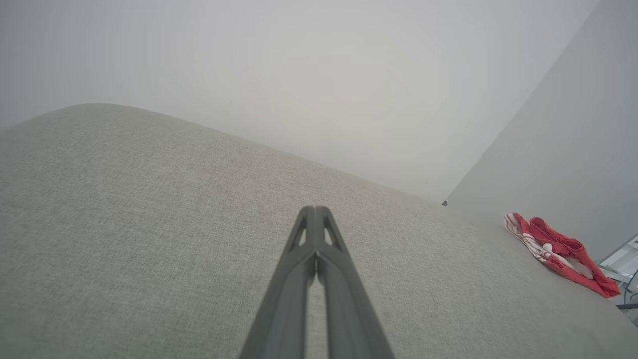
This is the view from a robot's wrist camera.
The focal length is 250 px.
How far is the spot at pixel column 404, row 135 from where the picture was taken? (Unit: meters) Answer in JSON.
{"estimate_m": 0.645}

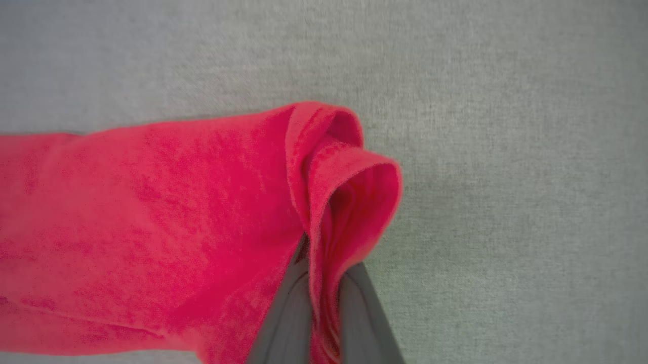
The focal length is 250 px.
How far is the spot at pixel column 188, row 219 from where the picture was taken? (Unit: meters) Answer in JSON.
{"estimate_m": 0.144}

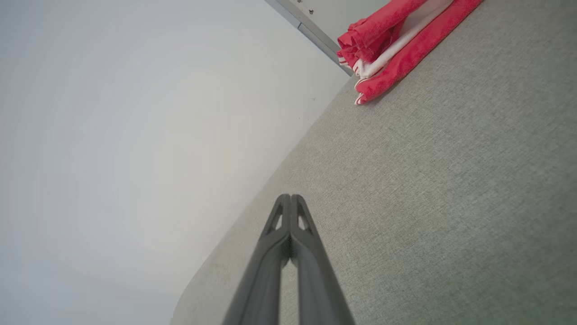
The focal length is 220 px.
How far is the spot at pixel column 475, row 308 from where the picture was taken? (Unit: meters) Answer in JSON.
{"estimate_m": 0.108}

